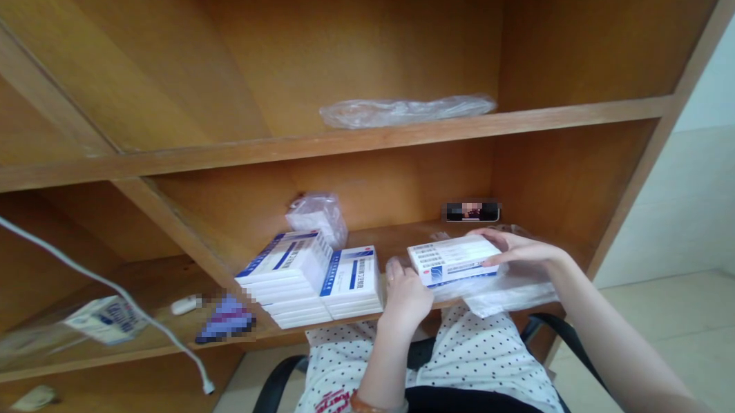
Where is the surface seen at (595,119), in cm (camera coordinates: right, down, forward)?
(22.6, -11.6, 19.9)

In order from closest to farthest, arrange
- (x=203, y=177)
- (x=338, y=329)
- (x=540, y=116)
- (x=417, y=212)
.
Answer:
(x=540, y=116) → (x=203, y=177) → (x=338, y=329) → (x=417, y=212)

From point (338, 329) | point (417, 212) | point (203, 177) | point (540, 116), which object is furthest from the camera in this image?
point (417, 212)

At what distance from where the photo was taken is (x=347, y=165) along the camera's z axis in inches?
23.20

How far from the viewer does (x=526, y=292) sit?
1.012 ft

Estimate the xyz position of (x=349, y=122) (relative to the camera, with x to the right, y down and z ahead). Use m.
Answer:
(-0.021, -0.143, 0.315)

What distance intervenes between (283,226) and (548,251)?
0.471 meters

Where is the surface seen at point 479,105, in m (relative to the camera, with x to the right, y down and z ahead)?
(0.138, -0.163, 0.272)

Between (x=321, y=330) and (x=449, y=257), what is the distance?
1.235ft

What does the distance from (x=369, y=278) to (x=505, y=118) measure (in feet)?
1.052

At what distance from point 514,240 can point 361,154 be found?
0.424 m

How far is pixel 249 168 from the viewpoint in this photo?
414 mm

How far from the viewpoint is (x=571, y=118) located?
199mm

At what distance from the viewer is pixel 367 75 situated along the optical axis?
19.20 inches

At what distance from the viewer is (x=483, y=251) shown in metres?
0.339

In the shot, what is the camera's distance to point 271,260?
0.333 m

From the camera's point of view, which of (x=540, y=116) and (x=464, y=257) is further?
(x=464, y=257)

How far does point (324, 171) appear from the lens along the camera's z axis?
59.0 cm

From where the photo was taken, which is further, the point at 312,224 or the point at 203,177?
the point at 312,224

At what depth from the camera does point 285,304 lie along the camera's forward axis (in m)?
0.331

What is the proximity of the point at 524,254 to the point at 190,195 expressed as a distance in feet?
1.452

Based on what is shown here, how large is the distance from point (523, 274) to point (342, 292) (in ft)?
1.039
